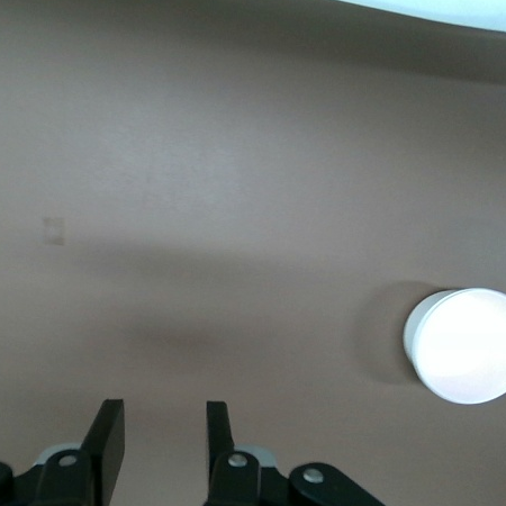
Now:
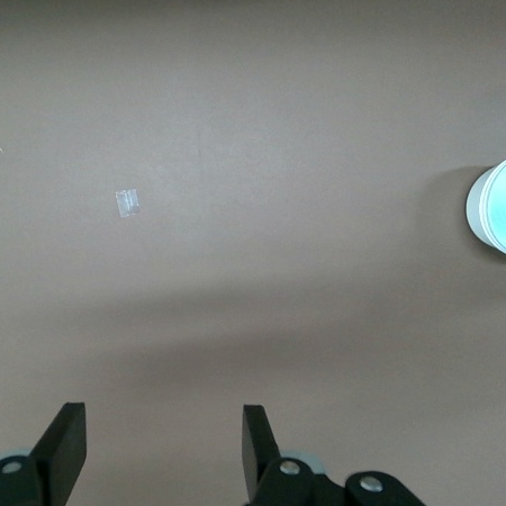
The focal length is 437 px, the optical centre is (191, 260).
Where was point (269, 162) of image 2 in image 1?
[215, 227]
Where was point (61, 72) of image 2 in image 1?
[12, 69]
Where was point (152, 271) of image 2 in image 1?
[61, 311]
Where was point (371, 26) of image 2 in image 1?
[361, 112]
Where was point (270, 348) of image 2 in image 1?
[167, 420]
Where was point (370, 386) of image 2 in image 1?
hidden
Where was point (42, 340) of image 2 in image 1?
out of view
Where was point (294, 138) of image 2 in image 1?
[248, 209]
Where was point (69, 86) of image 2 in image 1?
[17, 86]
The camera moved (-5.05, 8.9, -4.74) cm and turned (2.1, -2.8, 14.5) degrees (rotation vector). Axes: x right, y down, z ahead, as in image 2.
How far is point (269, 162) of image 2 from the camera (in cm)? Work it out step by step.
Same point in image 1: (215, 227)
Lens distortion: small
Without the rotation = (215, 227) rotated by (-2.1, 2.8, -14.5) degrees = (229, 235)
Parallax in y = 235 − 162 = 73 px
Pixels from centre = 235 − 260 = -25 px
Depth = (focal length × move down − pixels from centre × move ahead) / parallax = (437 × 8.9 − (-25) × (-4.74)) / 73 = (3889.3 − 118.5) / 73 = 3770.8 / 73 = 51.7 cm
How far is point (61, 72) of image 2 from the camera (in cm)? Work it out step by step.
Same point in image 1: (12, 69)
Lens distortion: small
Without the rotation = (12, 69) rotated by (-2.1, 2.8, -14.5) degrees = (0, 138)
Parallax in y = 138 − 72 = 66 px
Pixels from centre = 138 − 260 = -122 px
Depth = (focal length × move down − pixels from centre × move ahead) / parallax = (437 × 8.9 − (-122) × (-4.74)) / 66 = (3889.3 − 578.28) / 66 = 3311.02 / 66 = 50.2 cm
